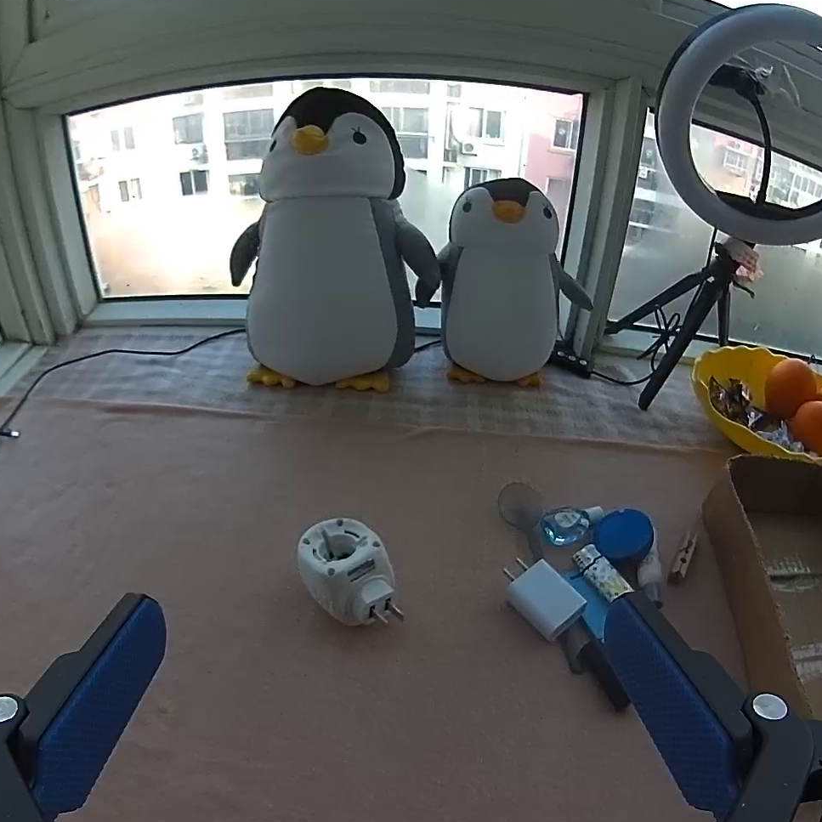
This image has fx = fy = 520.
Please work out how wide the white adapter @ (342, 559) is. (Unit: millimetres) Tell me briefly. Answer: The real width of the white adapter @ (342, 559) is roughly 55 mm.
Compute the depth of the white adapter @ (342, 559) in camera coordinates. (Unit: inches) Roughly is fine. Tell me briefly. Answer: The camera sees the white adapter @ (342, 559) at a depth of 13 in.
